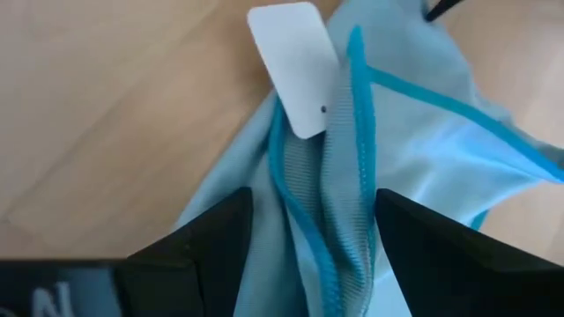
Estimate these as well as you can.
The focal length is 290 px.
Should you shift left or right to be lined up with the cloth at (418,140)?
1) right 2) left
1)

what sideways move puts the gripper in line with the small white label at (296,49)?
0.2 in to the left

How far forward of the tool tip is the cloth, along the tool axis?
1) 1.0 in 2) 3.4 in 3) 2.3 in 4) 1.5 in
4)

Self-check: in my camera frame, up or down to aim at the small white label at (296,49)?
1) up 2) down
1)

What vertical correction in the tool frame aligns the tool tip with the cloth?
0.6 in up

what's the forward distance to the small white label at (296,49) from the fingertips along the tool axis
1) 1.2 in 2) 0.8 in
2)

